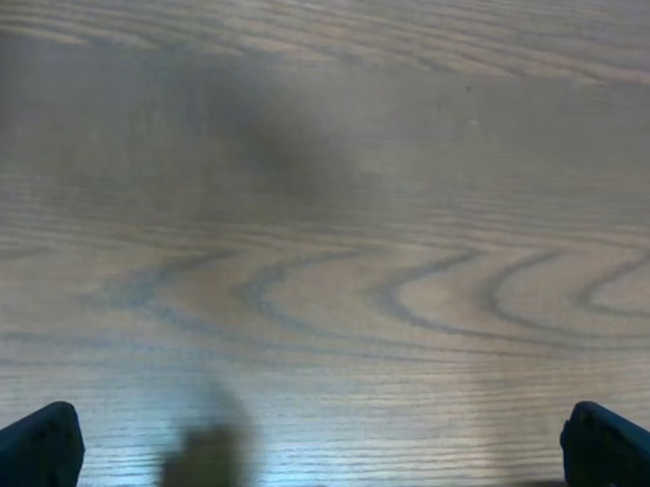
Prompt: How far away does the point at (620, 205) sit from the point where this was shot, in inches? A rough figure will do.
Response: 20 inches.

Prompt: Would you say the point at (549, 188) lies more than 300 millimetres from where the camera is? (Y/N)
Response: Y.

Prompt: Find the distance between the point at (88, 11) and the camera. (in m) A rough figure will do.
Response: 0.43 metres.

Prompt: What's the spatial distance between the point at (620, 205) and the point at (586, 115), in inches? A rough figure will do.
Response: 4 inches.

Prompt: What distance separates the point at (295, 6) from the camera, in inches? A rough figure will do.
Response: 18 inches.

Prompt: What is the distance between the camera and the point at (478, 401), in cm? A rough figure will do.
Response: 42 centimetres.

